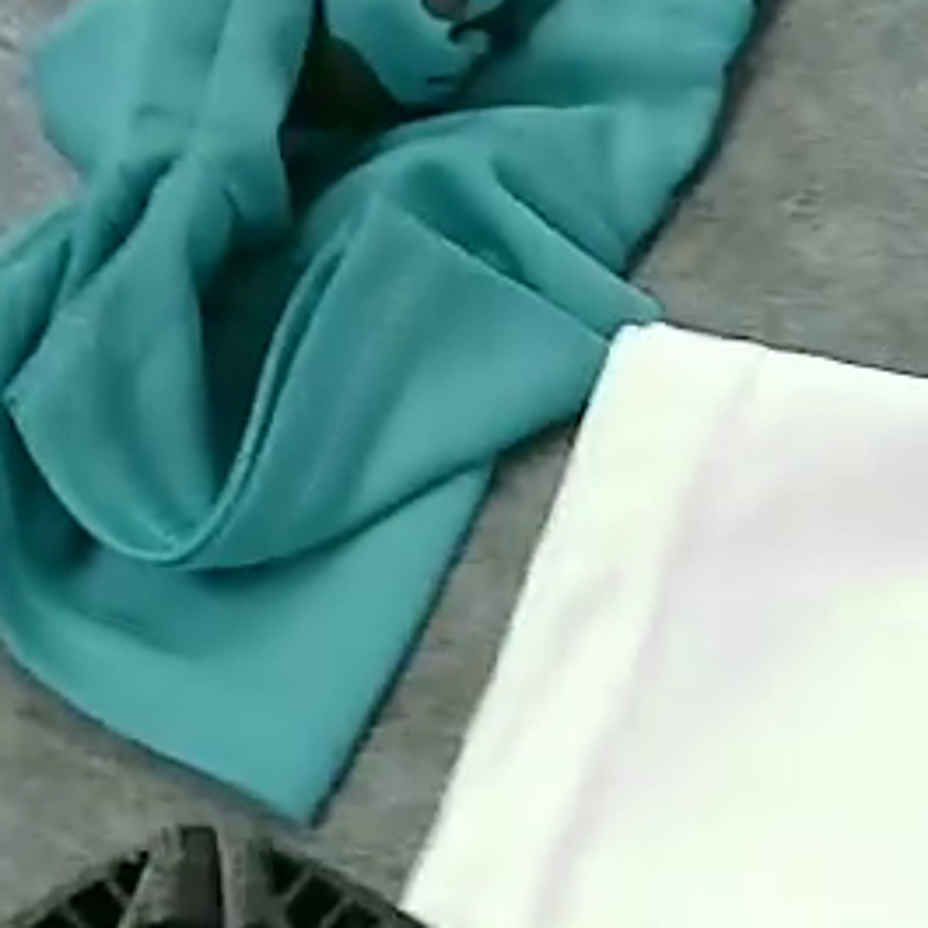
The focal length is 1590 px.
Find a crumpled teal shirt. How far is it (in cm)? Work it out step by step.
Pixel: (330, 309)
Endpoints: (48, 38), (616, 328)
Size in pixels = √((616 − 48)² + (328 − 38)²) = 638 px
Physical size ≈ 10.8 cm
Depth = focal length × physical size / size in pixels = 1590 × 10.8 / 638 = 26.9 cm
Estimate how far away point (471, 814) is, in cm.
23.0
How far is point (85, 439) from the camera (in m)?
0.246
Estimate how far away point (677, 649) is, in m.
0.232
